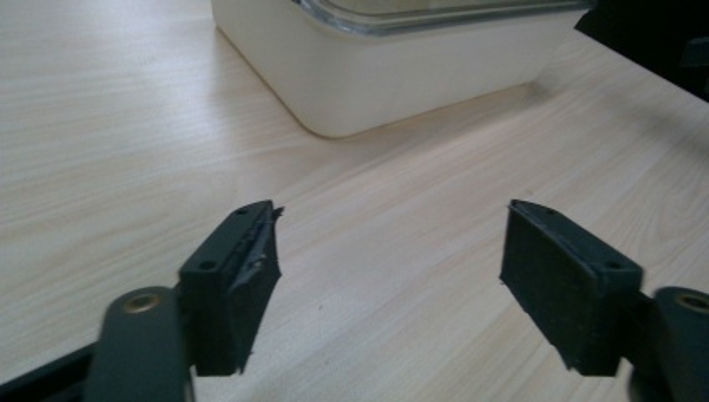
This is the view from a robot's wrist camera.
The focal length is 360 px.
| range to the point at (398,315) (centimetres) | 17.5 |
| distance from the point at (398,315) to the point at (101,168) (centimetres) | 17.3 |
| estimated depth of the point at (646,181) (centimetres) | 30.7 |
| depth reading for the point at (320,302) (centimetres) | 17.0 |
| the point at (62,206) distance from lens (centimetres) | 17.2 |
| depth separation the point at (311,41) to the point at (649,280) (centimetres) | 3.3 |
